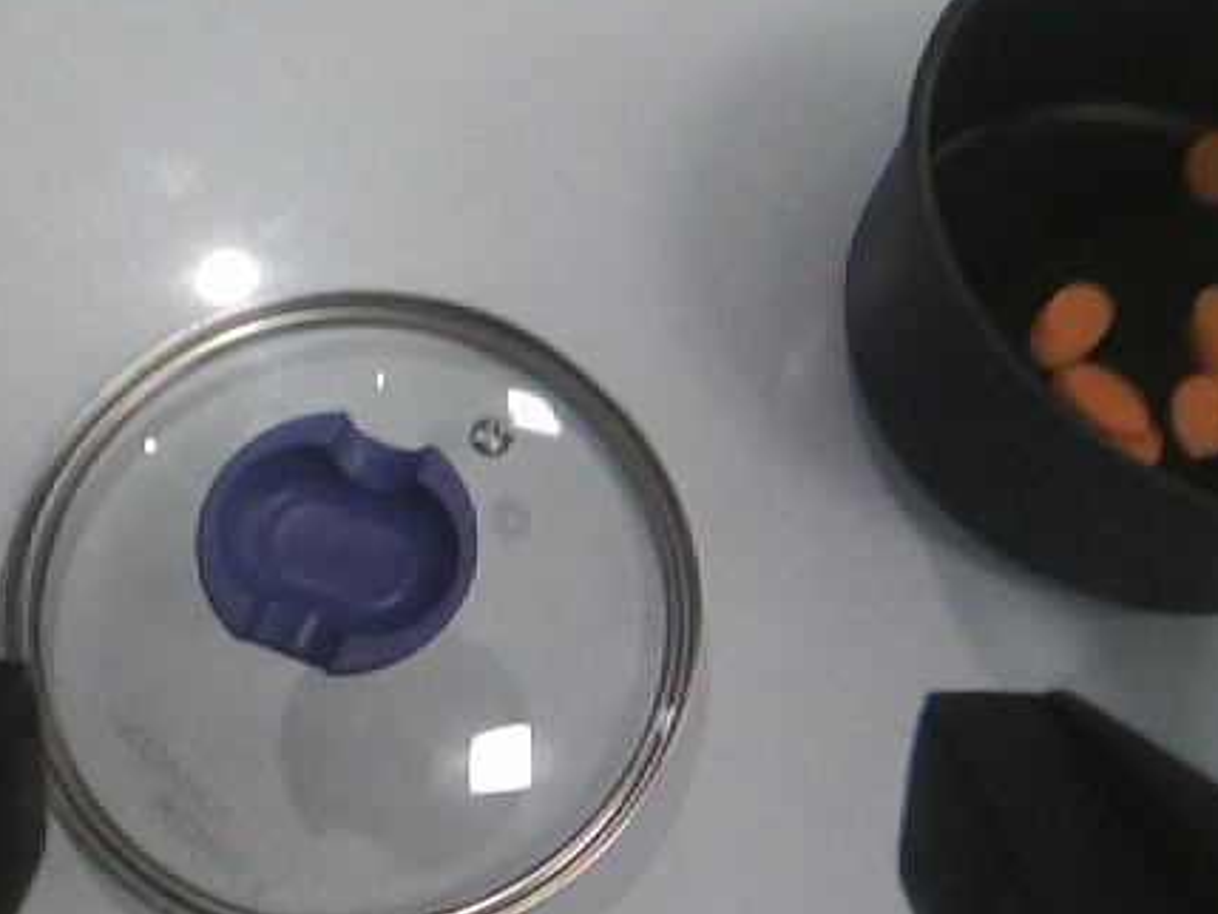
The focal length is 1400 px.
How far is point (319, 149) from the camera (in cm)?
39.9
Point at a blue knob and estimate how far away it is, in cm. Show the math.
Pixel: (336, 537)
Endpoints: (209, 497), (467, 591)
Size in the image = sqrt((467 - 209)^2 + (591 - 497)^2) = 275 px
True size ≈ 6.0 cm
Distance = focal length * true size / size in the image = 1400 * 6.0 / 275 = 30.5 cm
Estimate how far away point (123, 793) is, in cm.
33.7
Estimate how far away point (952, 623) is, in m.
0.355
